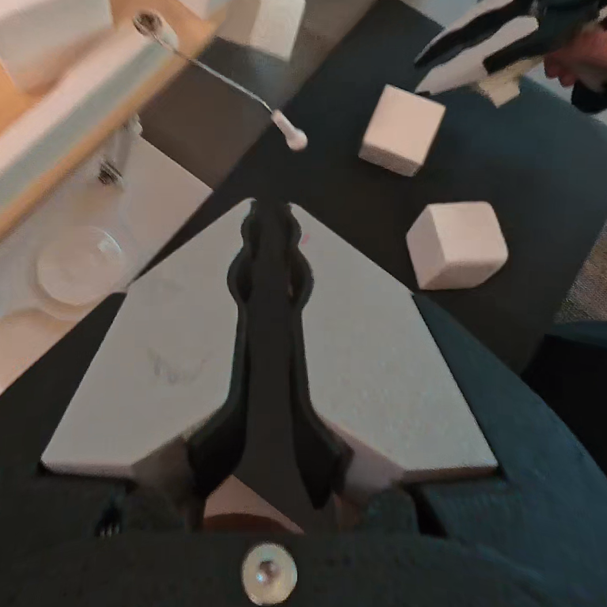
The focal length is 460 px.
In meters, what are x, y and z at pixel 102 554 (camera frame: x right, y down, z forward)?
(-0.023, 0.027, 0.054)

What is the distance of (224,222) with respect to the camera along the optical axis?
4.58 inches

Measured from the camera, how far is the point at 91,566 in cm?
5.3

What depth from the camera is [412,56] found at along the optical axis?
1.406ft

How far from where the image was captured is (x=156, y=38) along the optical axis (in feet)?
0.607

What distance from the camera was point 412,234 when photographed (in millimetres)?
381

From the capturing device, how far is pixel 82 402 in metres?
0.073

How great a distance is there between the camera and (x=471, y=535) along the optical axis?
0.204 ft

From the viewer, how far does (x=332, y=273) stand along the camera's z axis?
0.102 m

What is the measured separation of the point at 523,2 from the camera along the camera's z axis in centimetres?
34.2

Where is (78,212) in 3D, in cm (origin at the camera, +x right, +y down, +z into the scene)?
(-18.0, -7.5, 34.9)
